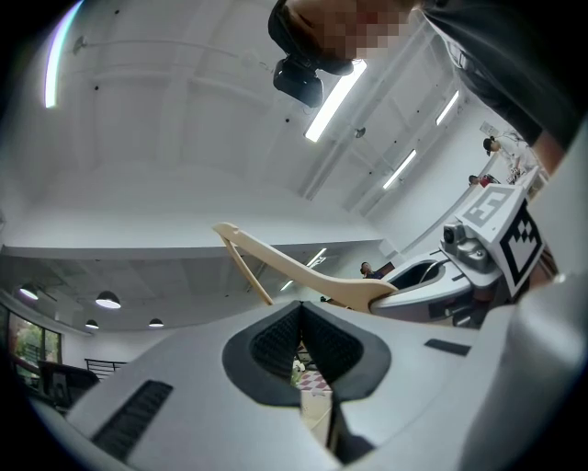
Input: With the surface at (213, 167) as zero, what's the depth of the surface at (195, 279)? Roughly is fine.
Output: 1.9m
Input: With the surface at (202, 209) as zero, what's the depth of the surface at (341, 266)? Roughly is fine.
Output: 4.0m
Input: With the surface at (197, 119) as zero, what's the depth of the surface at (256, 302)? Roughly is fine.
Output: 4.6m
Input: How far away does the surface at (193, 208) sit from the point where this was shot? Roughly is fine.
Output: 1.6m
Input: How far off is the surface at (193, 208) from the surface at (341, 266)? Roughly is fine.
Output: 5.4m
